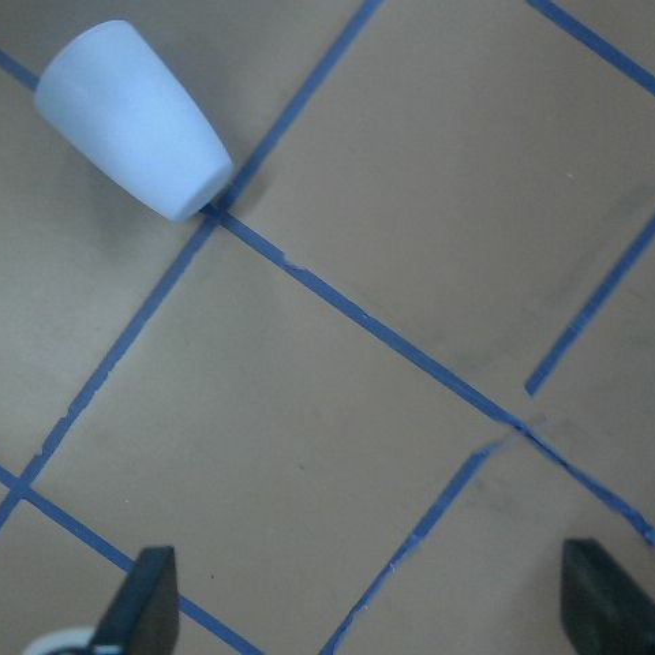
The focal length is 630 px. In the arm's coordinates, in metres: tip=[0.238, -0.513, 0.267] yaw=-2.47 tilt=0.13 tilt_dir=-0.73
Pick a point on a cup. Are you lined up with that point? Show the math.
Cup: at (107, 92)
Where the gripper would land: (348, 421)
Offset right in the picture ≈ -0.135 m
Offset up in the picture ≈ 0.200 m
Picture right, in the arm's axes = (cos(yaw), sin(yaw)) = (cos(-2.47), sin(-2.47)) = (-0.783, -0.622)
Picture up, in the arm's axes = (-sin(yaw), cos(yaw)) = (0.622, -0.783)
Move = offset right × picture right + offset up × picture up = -0.135 × (-0.783, -0.622) + 0.200 × (0.622, -0.783) = (0.230, -0.073) m
Goal = tip + move = (0.238, -0.513) + (0.230, -0.073) = (0.468, -0.586) m
Length of the move = √(0.230² + (-0.073)²) = 0.241 m
Lined up (within 0.02 m)? 0.241 ≥ 0.02, so no
